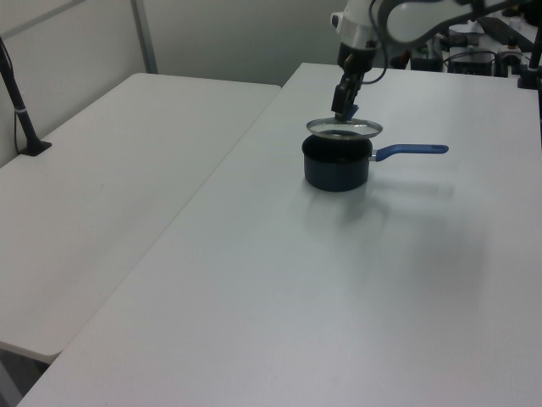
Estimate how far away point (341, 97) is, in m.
1.073
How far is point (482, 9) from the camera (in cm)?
83.2
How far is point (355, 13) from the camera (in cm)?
98.1
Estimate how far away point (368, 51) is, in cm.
104.5
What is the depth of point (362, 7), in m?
0.964
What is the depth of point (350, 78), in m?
1.067
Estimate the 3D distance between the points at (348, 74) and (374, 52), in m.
0.066
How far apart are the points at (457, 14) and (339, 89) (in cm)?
28.1
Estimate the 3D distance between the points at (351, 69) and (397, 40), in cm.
17.5
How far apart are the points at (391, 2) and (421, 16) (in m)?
0.057
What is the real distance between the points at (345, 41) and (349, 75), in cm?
7.3
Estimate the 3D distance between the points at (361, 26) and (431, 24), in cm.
16.2
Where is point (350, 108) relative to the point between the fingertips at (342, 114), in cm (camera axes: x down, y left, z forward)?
-1.8, -1.9, 1.2
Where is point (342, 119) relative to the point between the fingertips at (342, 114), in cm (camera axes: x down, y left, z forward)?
1.5, 0.5, -3.3
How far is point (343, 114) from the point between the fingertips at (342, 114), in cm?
4.1
